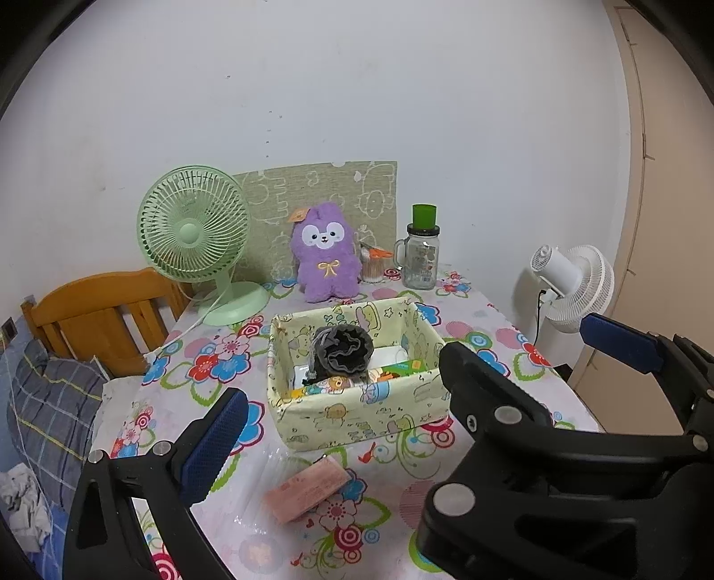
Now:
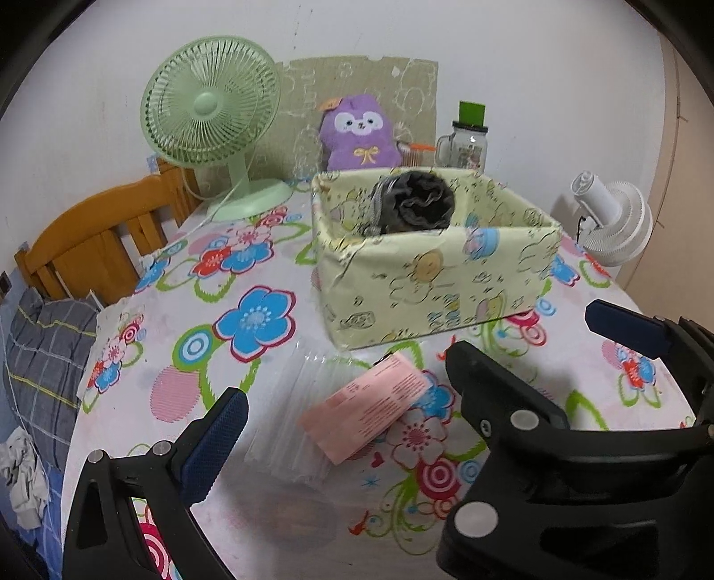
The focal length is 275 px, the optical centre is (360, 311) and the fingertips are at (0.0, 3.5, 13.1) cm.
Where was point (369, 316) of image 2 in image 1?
[304, 437]
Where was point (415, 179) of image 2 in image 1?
[342, 332]
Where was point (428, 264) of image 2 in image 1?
[336, 410]
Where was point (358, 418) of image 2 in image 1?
[296, 498]
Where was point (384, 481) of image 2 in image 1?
[313, 536]
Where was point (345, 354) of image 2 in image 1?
[295, 454]
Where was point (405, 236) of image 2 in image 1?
[317, 396]
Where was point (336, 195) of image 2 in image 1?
[291, 331]
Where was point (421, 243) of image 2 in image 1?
[328, 400]
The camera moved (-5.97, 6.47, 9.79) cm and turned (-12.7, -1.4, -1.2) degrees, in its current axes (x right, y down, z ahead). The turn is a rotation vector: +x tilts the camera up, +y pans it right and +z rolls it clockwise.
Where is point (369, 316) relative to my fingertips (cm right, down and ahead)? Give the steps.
Match in image 1: (304, 437)
Lens distortion: too large to triangulate
Depth ~ 18.6 cm
Right of the camera = (x - centre x) * depth / focal length = (369 - 360) * 18.6 / 275 = 0.6 cm
Down from the camera = (y - centre y) * depth / focal length = (316 - 311) * 18.6 / 275 = 0.3 cm
From the fingertips = (right, down, depth) - fingertips = (0.6, 0.3, 18.6) - (0.0, 3.5, 13.1) = (0.6, -3.2, 5.5) cm
Between the fingers? no
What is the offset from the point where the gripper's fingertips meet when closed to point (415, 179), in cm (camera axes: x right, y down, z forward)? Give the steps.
Match in image 1: (342, 332)
Lens distortion: too large to triangulate
Depth ~ 20.6 cm
Right of the camera ~ 4.6 cm
Down from the camera ~ -11.0 cm
From the fingertips = (right, down, depth) - fingertips = (4.6, -11.0, 20.6) - (0.0, 3.5, 13.1) = (4.6, -14.5, 7.5) cm
Between the fingers? no
